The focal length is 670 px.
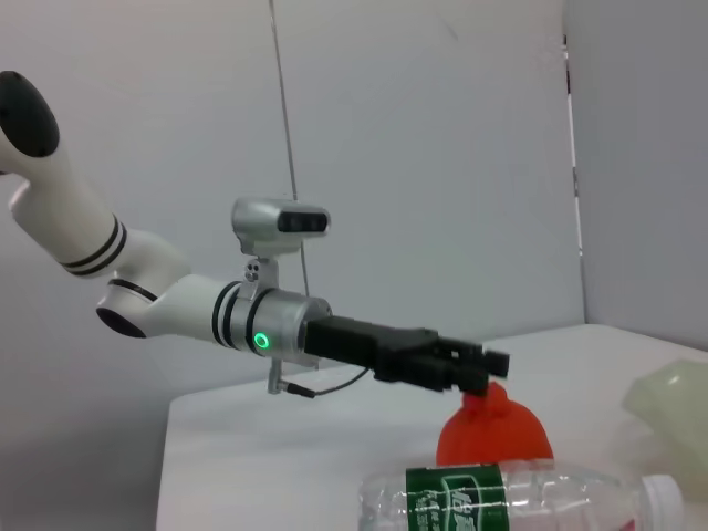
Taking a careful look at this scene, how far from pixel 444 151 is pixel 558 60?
8.30 inches

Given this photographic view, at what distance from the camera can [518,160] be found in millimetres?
955

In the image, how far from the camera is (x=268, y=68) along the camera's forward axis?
0.85 metres

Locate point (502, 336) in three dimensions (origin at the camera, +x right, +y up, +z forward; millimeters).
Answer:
(205, -101, 974)

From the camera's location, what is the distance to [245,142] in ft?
2.81

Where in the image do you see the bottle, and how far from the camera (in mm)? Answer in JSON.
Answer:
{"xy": [520, 497], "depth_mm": 366}

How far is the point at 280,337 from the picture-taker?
56.9 cm

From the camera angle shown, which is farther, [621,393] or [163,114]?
[163,114]

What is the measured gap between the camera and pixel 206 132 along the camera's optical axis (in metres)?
0.84

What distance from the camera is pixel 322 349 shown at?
0.56 metres

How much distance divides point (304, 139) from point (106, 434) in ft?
1.46

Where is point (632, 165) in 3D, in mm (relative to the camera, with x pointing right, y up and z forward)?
(346, 130, 864)

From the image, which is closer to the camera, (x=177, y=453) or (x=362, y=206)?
(x=177, y=453)

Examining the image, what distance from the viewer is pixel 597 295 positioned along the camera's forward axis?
0.97 m

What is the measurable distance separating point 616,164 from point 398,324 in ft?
1.18

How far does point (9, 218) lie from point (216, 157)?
9.72 inches

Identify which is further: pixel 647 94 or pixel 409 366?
pixel 647 94

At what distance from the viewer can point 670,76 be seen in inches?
30.72
